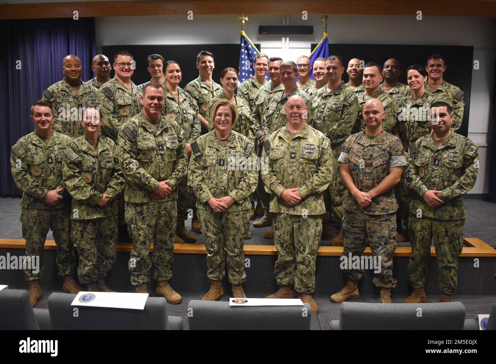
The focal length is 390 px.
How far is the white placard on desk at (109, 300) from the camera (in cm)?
166.3
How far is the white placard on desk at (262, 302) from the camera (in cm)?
165.2
